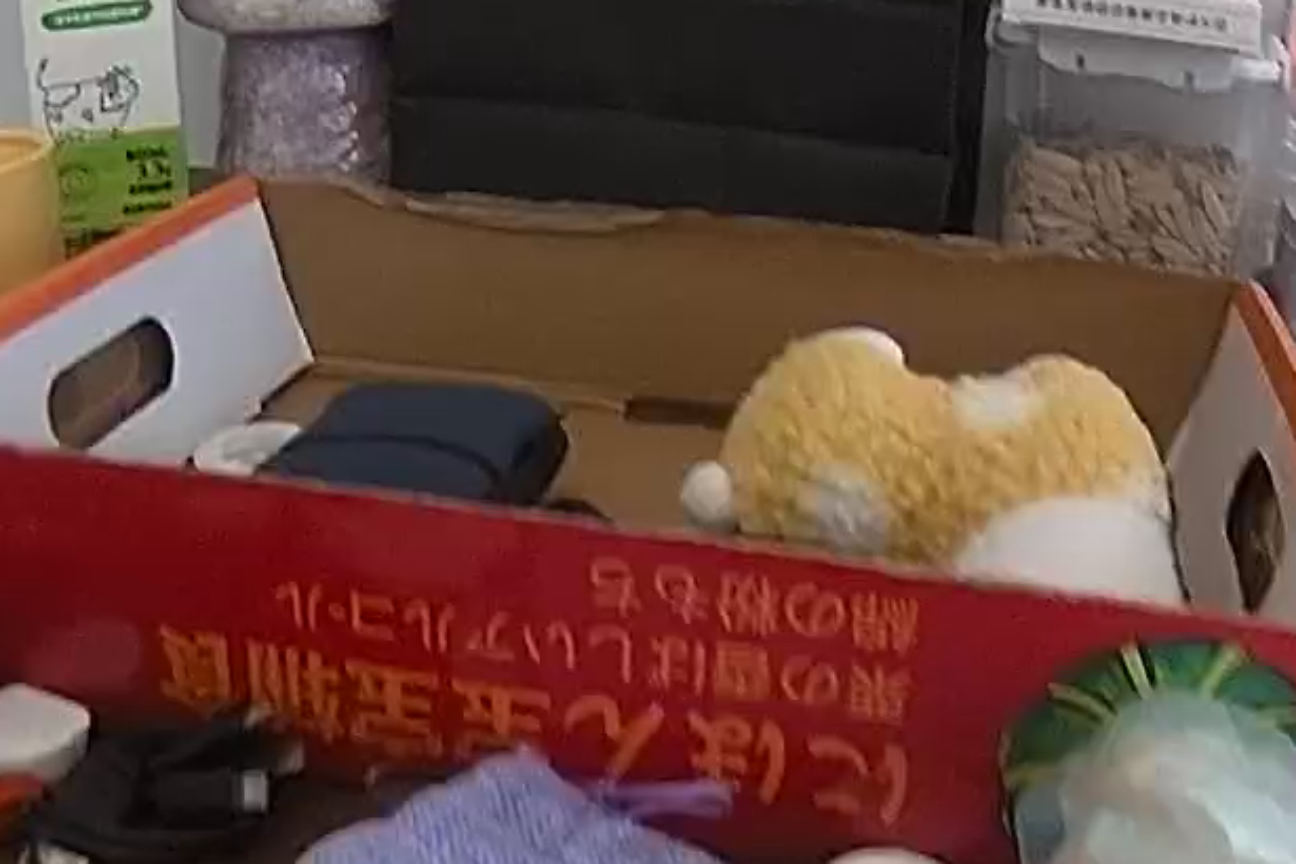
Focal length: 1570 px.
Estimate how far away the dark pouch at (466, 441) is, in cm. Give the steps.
Actual size: about 6.8 cm
Edge pixels: (309, 424), (564, 453)
Apparent size = sqrt((564 - 309)^2 + (453 - 424)^2) = 257 px
Distance from the camera = focal length * actual size / apparent size = 1570 * 6.8 / 257 = 41.5 cm
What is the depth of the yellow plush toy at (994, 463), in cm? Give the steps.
Actual size: about 10.1 cm
Edge pixels: (728, 422), (1169, 491)
Apparent size = sqrt((1169 - 728)^2 + (491 - 422)^2) = 446 px
Distance from the camera = focal length * actual size / apparent size = 1570 * 10.1 / 446 = 35.6 cm
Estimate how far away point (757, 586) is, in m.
0.271
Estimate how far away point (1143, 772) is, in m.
0.236
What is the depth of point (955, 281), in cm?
45.8
